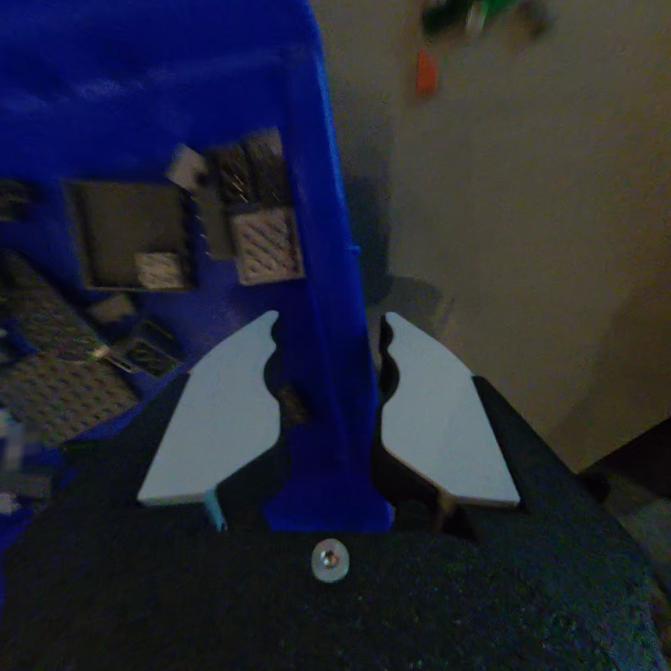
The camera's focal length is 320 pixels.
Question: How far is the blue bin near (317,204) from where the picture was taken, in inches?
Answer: Close to 4.4 in.

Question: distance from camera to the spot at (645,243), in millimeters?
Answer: The depth is 167 mm.

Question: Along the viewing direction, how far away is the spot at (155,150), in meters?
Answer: It's about 0.140 m away.

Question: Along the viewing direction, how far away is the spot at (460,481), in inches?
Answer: Roughly 2.5 in.

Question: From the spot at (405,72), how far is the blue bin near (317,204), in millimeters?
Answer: About 85 mm.

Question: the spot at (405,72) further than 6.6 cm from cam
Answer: yep

